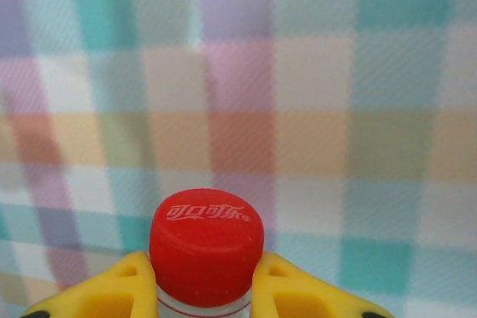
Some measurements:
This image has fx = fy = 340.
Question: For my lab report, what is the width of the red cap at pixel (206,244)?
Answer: ~3cm

